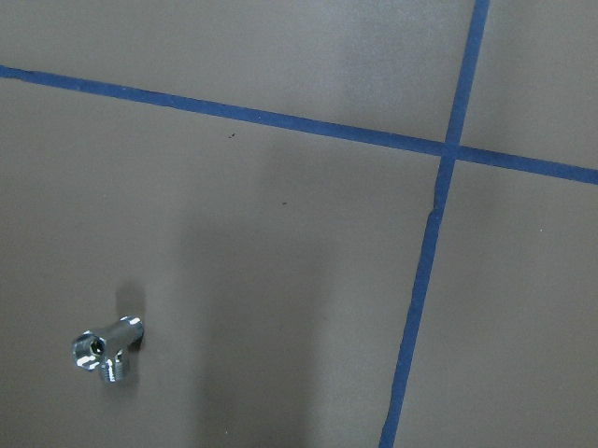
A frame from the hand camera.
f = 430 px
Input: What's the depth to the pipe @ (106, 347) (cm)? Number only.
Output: 28.2
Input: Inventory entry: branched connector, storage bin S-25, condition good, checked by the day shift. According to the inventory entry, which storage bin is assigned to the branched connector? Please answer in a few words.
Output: Storage bin S-25
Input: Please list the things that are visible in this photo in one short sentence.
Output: The photo shows a metal pipe fitting on a grey surface crossed by blue lines.
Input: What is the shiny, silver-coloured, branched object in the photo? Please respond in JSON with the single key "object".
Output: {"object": "pipe fitting"}
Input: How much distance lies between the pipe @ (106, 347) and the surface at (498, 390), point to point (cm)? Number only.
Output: 27.4
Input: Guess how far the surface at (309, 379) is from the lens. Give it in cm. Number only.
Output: 32.3
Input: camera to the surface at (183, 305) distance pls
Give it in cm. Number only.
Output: 33.2
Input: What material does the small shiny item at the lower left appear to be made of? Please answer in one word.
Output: Metal
